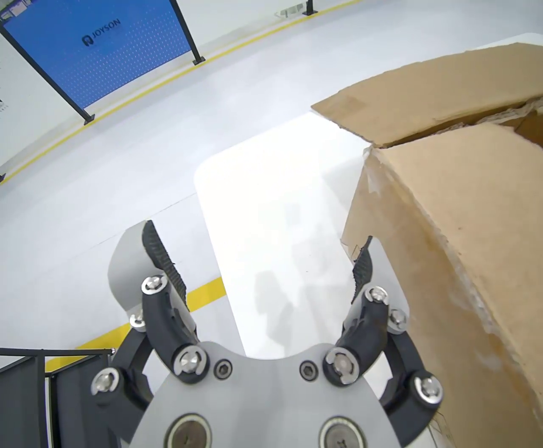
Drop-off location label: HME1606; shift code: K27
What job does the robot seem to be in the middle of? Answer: Possibly packing or unpacking a box
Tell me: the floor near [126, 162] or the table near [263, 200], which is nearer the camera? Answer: the table
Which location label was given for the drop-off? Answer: HME1606
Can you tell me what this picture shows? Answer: A two-fingered gripper is held open above a white table with an open cardboard box on the right, and a pale floor with yellow lines lies beyond.
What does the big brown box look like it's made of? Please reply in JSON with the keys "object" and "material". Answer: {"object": "brown box", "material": "cardboard"}
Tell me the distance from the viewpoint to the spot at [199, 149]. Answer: 146 cm
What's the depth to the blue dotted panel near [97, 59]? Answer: 181 cm
